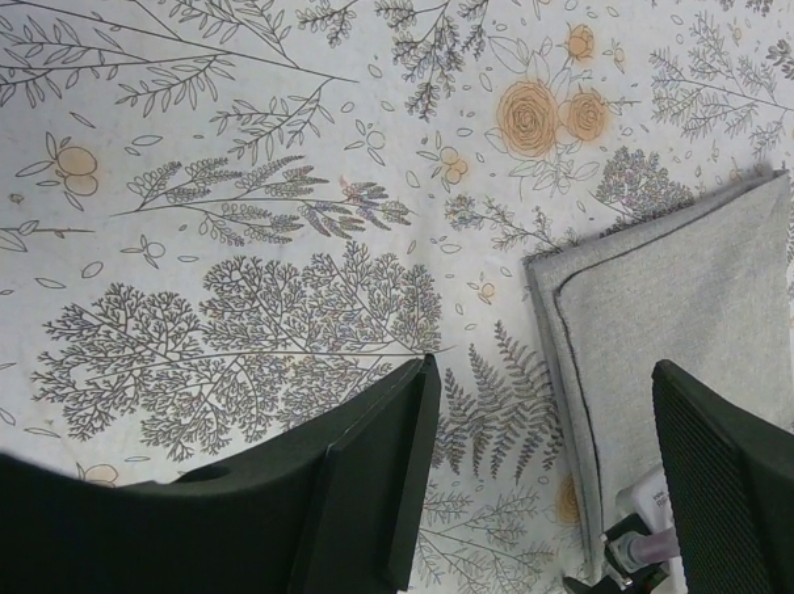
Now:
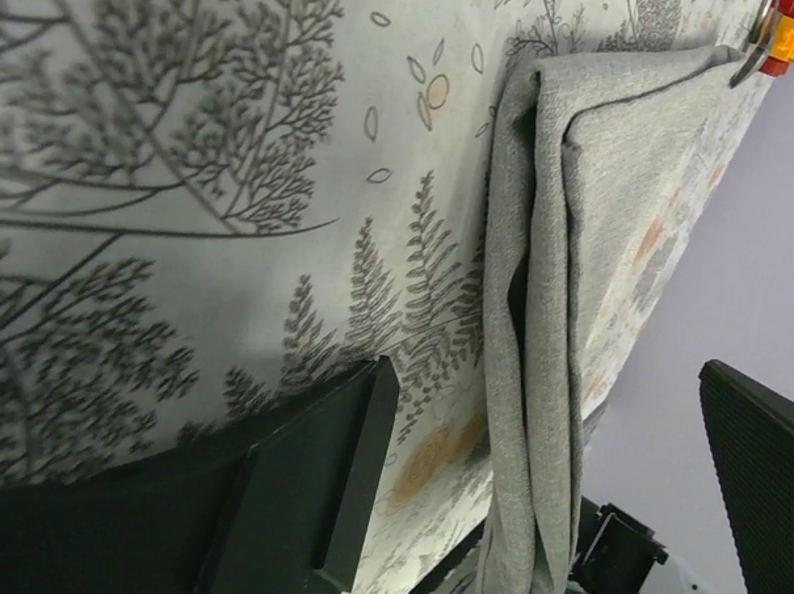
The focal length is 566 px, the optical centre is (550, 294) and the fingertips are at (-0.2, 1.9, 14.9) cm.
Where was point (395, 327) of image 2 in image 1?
[509, 394]
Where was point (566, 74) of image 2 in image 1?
[549, 263]
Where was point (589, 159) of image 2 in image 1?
[617, 288]
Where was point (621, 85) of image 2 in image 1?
[609, 251]
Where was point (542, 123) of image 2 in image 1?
[540, 288]
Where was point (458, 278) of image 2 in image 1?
[546, 370]
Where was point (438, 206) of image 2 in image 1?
[512, 334]
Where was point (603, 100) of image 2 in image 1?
[594, 263]
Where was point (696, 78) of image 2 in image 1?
[715, 212]
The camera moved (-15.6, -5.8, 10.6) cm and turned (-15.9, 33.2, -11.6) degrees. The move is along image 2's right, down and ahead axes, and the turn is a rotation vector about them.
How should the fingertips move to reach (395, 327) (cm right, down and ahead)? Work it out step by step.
In image 1: (509, 394)
Lens distortion: small
Without the rotation = (509, 394) rotated by (15.9, -33.2, 11.6) degrees = (112, 184)
Shift in x = 112 - 395 = -283 px
Pixels from centre = 112 - 550 = -438 px
Depth = (focal length * move right - pixels from centre * move ahead) / shift = (566 * (-15.6) - (-438) * 10.6) / (-283) = (-8829.6 - (-4642.8)) / (-283) = -4186.8 / (-283) = 14.8 cm
Right of the camera = (x - centre x) * depth / focal length = (395 - 550) * 14.8 / 566 = -4.1 cm
Down from the camera = (y - centre y) * depth / focal length = (327 - 294) * 14.8 / 566 = 0.9 cm
Offset = (right, down, depth) - fingertips = (-4.1, 0.9, 14.8) - (-0.2, 1.9, 14.9) = (-3.9, -1.0, -0.1) cm
Between the fingers? maybe
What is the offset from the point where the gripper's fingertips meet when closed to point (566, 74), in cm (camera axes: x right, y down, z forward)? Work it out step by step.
In image 1: (549, 263)
Lens distortion: small
Without the rotation = (549, 263) rotated by (15.9, -33.2, 11.6) degrees = (194, 32)
Shift in x = 194 - 566 = -372 px
Pixels from centre = 194 - 550 = -356 px
Depth = (focal length * move right - pixels from centre * move ahead) / shift = (566 * (-15.6) - (-356) * 10.6) / (-372) = (-8829.6 - (-3773.6)) / (-372) = -5056 / (-372) = 13.6 cm
Right of the camera = (x - centre x) * depth / focal length = (566 - 550) * 13.6 / 566 = 0.4 cm
Down from the camera = (y - centre y) * depth / focal length = (74 - 294) * 13.6 / 566 = -5.3 cm
Offset = (right, down, depth) - fingertips = (0.4, -5.3, 13.6) - (-0.2, 1.9, 14.9) = (0.6, -7.2, -1.3) cm
Between the fingers? no
